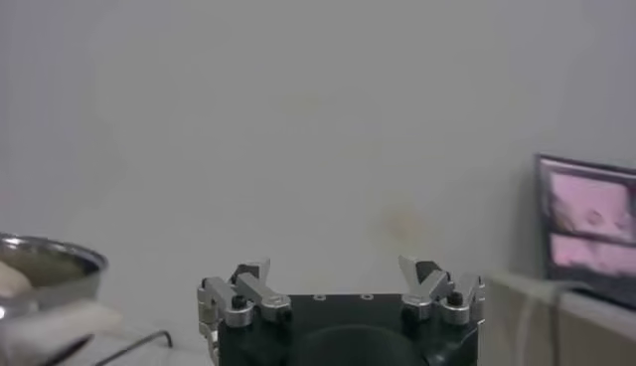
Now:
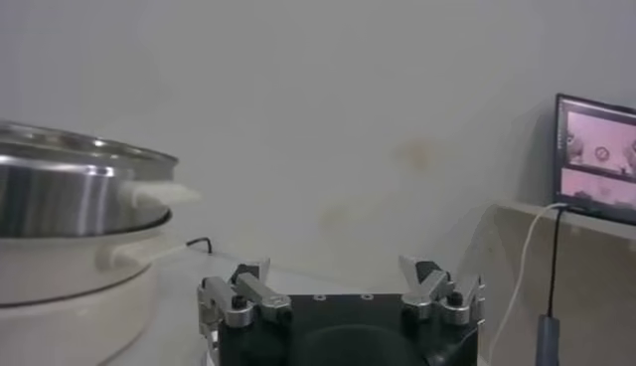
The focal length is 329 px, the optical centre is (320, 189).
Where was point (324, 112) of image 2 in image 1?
[294, 185]
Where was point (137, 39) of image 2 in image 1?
[99, 118]
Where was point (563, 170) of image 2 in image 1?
[554, 237]
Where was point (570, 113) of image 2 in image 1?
[554, 174]
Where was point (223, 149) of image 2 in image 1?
[186, 228]
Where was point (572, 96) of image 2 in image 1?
[552, 157]
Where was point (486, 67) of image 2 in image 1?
[460, 130]
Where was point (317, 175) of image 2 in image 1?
[289, 253]
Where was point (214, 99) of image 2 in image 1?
[177, 176]
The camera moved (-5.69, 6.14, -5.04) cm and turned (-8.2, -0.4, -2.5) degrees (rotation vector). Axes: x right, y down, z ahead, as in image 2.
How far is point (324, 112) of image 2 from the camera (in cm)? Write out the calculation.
Match in image 1: (294, 185)
Lens distortion: small
Corrected for the turn = (294, 185) rotated by (8.2, 0.4, 2.5) degrees = (297, 136)
Disparity in x = 297 − 324 = -27 px
Pixels from centre = 297 − 320 = -23 px
Depth = (focal length × move right − pixels from centre × move ahead) / disparity = (329 × (-5.69) − (-23) × (-5.04)) / (-27) = (-1872.01 − 115.92) / (-27) = -1987.93 / (-27) = 73.6 cm
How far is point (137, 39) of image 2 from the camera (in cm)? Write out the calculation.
Match in image 1: (99, 118)
Lens distortion: small
Corrected for the turn = (99, 118) rotated by (8.2, 0.4, 2.5) degrees = (97, 57)
Disparity in x = 97 − 137 = -40 px
Pixels from centre = 97 − 320 = -223 px
Depth = (focal length × move right − pixels from centre × move ahead) / disparity = (329 × (-5.69) − (-223) × (-5.04)) / (-40) = (-1872.01 − 1123.92) / (-40) = -2995.93 / (-40) = 74.9 cm
